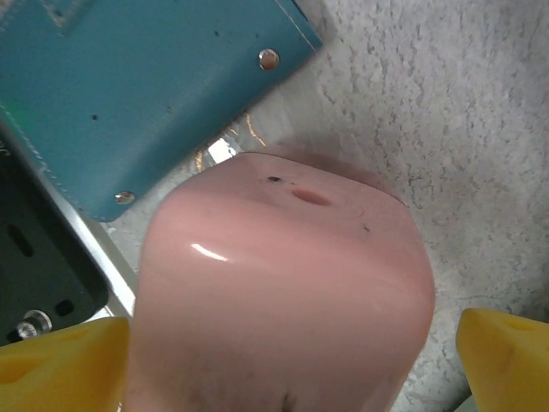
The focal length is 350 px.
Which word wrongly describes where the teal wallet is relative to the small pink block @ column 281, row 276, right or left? right
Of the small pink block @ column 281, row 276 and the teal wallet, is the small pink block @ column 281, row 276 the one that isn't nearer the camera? no
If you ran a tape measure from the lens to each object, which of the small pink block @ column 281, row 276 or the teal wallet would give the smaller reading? the small pink block
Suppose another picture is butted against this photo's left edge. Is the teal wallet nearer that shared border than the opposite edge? yes
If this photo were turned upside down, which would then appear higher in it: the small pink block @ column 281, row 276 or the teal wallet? the small pink block
